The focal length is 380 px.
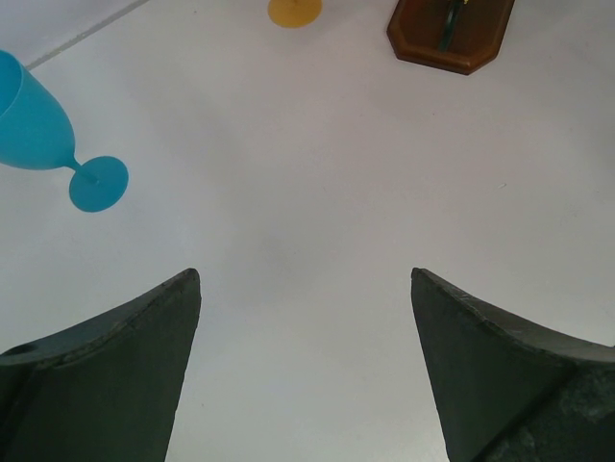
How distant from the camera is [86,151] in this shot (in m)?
0.469

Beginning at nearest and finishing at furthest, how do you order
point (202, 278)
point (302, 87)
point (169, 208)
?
point (202, 278) < point (169, 208) < point (302, 87)

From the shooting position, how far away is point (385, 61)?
0.469 m

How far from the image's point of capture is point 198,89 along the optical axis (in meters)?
0.483

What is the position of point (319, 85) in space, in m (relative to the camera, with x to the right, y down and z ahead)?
(0.011, -0.183, 0.467)

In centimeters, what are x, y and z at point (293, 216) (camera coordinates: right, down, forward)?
(-1.9, -1.7, 41.3)

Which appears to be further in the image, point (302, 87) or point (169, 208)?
point (302, 87)

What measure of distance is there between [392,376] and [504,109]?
0.325 m

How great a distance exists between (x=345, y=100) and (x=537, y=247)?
10.60 inches

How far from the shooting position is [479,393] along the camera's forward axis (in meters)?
0.090

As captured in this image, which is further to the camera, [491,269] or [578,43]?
[578,43]

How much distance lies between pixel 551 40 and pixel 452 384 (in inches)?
20.19

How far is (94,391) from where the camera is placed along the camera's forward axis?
7.6 cm

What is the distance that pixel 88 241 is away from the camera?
16.85 inches

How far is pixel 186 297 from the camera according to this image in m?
0.132

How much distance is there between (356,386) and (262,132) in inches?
11.86

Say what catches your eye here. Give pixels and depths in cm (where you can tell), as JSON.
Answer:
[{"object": "blue glass", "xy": [34, 120]}, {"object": "bare table", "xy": [307, 192], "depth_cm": 42.0}]

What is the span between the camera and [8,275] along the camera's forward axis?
1.391ft
